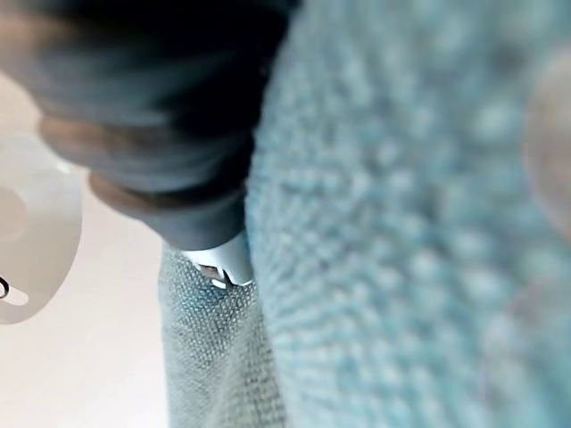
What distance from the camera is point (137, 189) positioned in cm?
8.3

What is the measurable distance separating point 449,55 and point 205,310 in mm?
97

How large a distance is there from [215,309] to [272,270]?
0.117ft

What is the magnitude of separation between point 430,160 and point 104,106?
6.4 cm

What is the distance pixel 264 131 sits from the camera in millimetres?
67

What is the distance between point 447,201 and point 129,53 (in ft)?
0.192

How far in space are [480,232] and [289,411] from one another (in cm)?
6.9

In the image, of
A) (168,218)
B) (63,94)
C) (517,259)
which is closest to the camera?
(517,259)

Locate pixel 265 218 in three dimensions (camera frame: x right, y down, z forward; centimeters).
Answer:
(-0.2, -0.2, 7.9)

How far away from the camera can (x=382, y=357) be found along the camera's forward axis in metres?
0.054

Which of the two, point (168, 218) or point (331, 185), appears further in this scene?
point (168, 218)

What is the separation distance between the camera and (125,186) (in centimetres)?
8.2

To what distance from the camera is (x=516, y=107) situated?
0.038m

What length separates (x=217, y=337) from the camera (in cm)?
10.2

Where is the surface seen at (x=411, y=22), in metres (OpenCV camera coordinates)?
(0.021, -0.030, 0.042)

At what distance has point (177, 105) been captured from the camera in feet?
0.182

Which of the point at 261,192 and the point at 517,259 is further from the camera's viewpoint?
the point at 261,192

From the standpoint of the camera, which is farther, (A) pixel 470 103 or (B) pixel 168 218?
(B) pixel 168 218

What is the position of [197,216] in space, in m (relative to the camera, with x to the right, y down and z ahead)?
(-0.023, -0.003, 0.086)

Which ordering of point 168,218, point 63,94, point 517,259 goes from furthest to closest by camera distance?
point 168,218 → point 63,94 → point 517,259

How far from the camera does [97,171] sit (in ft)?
0.252

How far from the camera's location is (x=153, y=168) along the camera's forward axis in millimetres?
74

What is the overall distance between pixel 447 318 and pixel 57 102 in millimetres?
87
